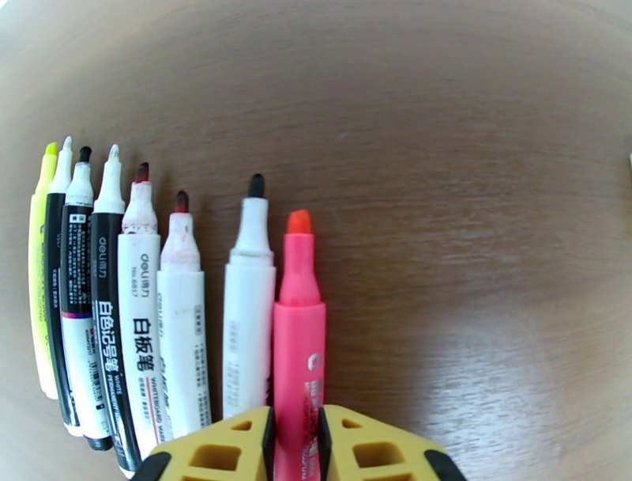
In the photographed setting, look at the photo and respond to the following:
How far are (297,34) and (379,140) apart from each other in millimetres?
51

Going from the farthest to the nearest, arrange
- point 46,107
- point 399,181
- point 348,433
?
1. point 46,107
2. point 399,181
3. point 348,433

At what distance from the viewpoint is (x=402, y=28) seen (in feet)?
0.308

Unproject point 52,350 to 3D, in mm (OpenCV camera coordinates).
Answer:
(-106, 43, 105)

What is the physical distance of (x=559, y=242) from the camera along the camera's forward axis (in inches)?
3.31

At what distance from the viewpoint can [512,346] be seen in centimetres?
8.8

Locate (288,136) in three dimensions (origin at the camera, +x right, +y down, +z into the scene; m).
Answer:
(-0.004, -0.036, 0.102)

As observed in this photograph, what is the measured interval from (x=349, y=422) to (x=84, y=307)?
0.103 metres

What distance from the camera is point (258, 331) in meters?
0.088

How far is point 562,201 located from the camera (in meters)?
0.084

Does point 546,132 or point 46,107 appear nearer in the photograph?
point 546,132

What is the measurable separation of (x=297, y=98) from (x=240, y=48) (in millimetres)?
34

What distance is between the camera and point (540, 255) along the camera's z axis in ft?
0.281

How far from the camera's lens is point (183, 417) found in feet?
0.306

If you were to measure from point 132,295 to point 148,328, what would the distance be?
0.012 meters

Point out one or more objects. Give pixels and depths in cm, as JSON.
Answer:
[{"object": "pink pen", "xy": [299, 332], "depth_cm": 8.5}]

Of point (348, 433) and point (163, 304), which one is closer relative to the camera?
point (348, 433)

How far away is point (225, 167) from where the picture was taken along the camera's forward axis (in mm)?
106
